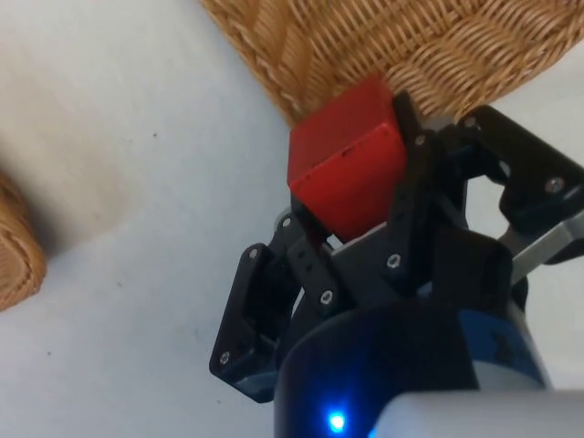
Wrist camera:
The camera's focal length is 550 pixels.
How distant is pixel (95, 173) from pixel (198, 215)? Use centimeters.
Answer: 8.0 centimeters
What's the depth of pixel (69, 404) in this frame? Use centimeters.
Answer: 55.8 centimeters
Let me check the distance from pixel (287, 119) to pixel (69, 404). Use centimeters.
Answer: 40.7 centimeters
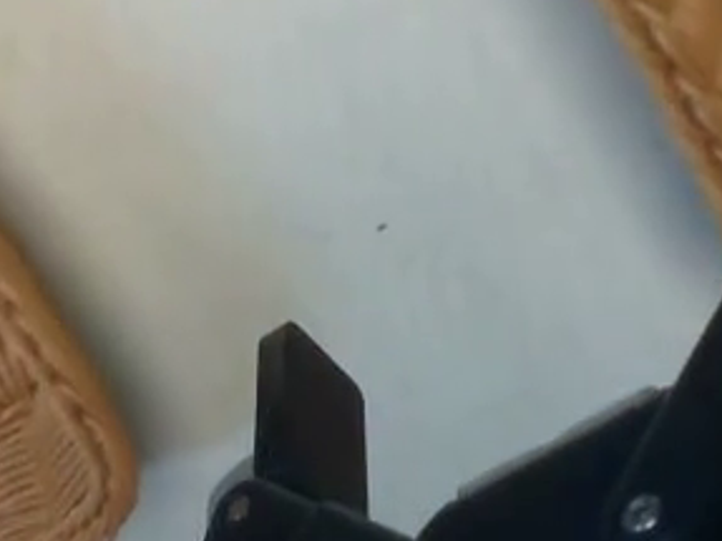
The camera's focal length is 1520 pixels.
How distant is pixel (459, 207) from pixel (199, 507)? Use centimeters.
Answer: 14.9 centimeters
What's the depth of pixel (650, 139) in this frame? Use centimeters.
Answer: 47.1 centimeters
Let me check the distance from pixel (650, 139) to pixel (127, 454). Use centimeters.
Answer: 18.5 centimeters
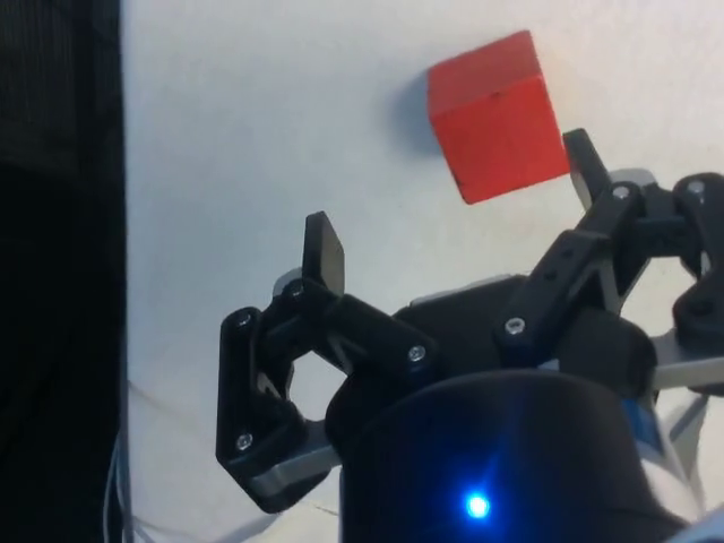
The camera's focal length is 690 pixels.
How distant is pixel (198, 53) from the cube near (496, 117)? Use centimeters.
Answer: 14.7 centimeters
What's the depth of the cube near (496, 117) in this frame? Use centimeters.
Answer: 28.5 centimeters
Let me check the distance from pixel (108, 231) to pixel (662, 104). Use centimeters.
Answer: 99.0 centimeters
